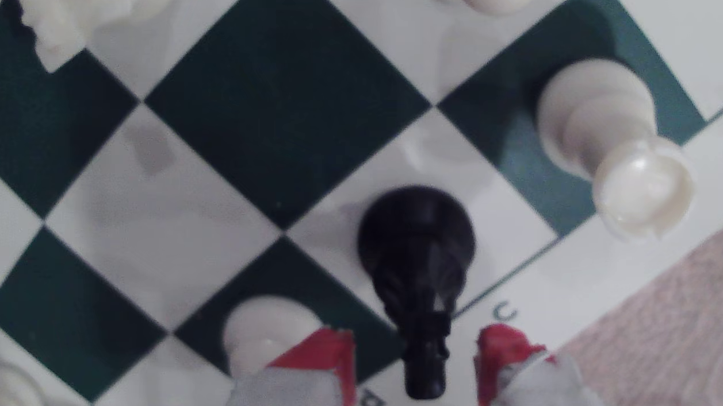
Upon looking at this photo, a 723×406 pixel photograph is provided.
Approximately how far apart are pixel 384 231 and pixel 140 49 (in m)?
0.054

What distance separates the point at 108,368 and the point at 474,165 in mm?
96

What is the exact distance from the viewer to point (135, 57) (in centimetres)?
11.8

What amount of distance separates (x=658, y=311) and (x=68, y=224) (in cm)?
12.7

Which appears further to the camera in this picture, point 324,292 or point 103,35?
point 324,292

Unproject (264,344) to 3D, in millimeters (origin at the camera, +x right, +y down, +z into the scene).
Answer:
(-19, 28, 137)

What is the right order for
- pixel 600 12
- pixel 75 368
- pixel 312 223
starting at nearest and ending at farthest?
pixel 600 12
pixel 312 223
pixel 75 368

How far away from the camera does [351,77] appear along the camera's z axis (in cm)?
11.9

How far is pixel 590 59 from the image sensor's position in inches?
4.52

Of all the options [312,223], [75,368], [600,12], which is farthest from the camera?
[75,368]

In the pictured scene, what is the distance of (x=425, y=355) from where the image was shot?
0.105m

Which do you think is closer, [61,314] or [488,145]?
[488,145]

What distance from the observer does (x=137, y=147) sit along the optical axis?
126mm

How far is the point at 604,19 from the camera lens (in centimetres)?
11.2

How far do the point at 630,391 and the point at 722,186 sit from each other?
5.7 cm

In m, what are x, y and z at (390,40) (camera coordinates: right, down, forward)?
(0.005, -0.027, 0.115)

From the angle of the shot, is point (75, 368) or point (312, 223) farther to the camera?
point (75, 368)

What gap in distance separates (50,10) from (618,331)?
0.128m

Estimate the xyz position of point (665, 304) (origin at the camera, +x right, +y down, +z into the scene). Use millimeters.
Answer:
(66, 22, 142)

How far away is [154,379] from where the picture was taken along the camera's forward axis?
152 millimetres

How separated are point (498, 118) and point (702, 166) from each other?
42mm

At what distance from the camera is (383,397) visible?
152mm

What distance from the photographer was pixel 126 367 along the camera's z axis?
0.497 feet
